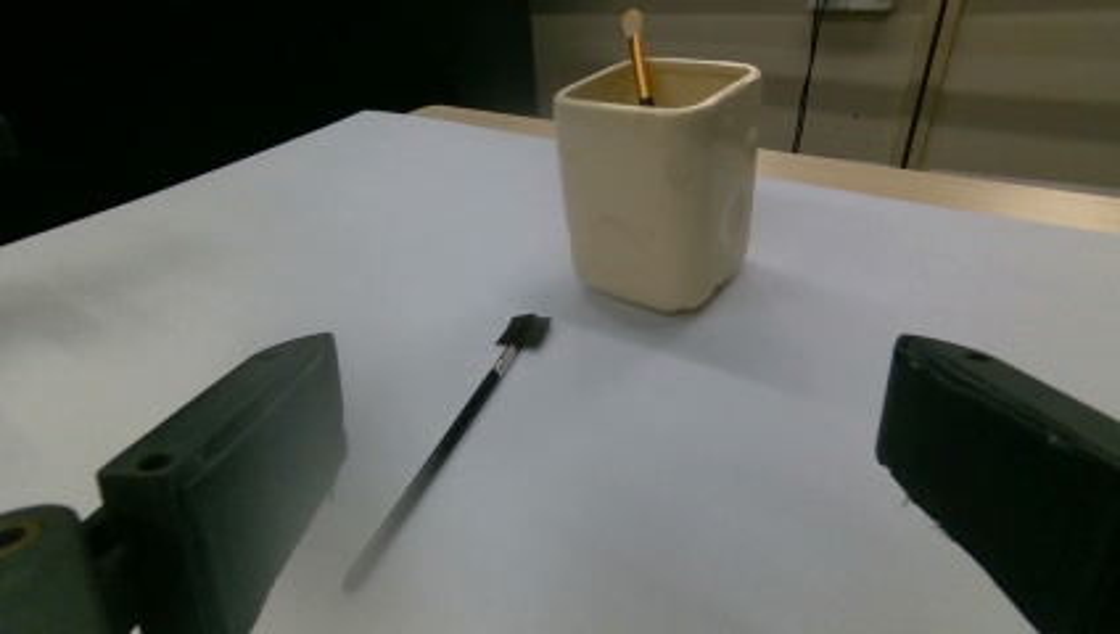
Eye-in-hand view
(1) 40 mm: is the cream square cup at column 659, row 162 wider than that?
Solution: yes
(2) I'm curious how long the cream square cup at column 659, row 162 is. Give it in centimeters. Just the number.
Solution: 13.6
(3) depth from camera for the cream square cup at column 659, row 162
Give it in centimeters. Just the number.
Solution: 25.0
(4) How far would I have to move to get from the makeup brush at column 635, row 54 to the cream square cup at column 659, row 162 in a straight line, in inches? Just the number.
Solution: 3.4
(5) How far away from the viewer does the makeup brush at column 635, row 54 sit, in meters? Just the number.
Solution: 0.301
